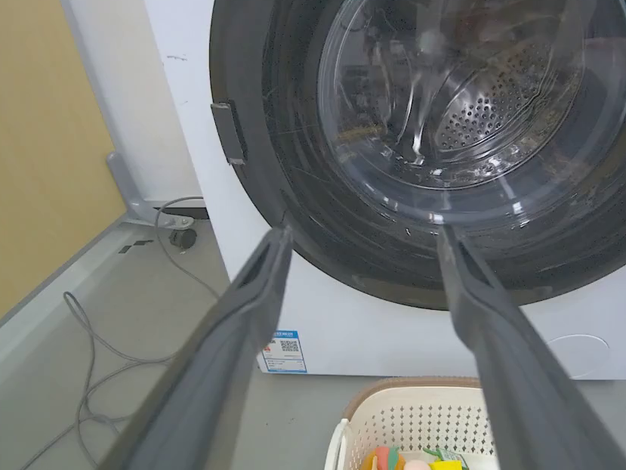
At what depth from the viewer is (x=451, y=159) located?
42.0cm

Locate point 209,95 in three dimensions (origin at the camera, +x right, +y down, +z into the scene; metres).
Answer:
(-0.104, -0.141, 0.385)

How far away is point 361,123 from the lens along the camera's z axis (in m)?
0.40

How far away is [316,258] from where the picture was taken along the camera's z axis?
1.445 feet

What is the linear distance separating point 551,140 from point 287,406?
0.57 meters

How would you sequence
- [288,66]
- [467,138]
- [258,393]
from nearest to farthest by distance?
[288,66] → [467,138] → [258,393]

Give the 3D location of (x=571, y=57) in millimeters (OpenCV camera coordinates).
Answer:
(257, -179, 321)

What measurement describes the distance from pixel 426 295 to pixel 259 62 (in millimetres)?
314

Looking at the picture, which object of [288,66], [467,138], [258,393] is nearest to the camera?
[288,66]

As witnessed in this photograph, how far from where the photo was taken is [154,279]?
1.00m

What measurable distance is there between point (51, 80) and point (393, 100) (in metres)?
0.82

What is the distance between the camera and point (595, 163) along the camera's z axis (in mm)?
345

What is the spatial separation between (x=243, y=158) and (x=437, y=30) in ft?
0.76

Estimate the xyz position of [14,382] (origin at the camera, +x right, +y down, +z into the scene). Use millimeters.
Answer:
(-573, 284, 792)

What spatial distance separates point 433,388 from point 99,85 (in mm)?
1031

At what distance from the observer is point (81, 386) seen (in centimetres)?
75.8

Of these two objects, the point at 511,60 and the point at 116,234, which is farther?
the point at 116,234

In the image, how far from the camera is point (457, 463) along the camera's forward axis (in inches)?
17.22

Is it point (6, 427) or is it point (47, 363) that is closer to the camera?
point (6, 427)

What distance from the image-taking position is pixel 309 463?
559mm

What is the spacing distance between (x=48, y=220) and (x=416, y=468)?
2.963 feet

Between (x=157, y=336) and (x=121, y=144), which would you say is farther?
(x=121, y=144)

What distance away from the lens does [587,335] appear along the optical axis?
1.566 ft
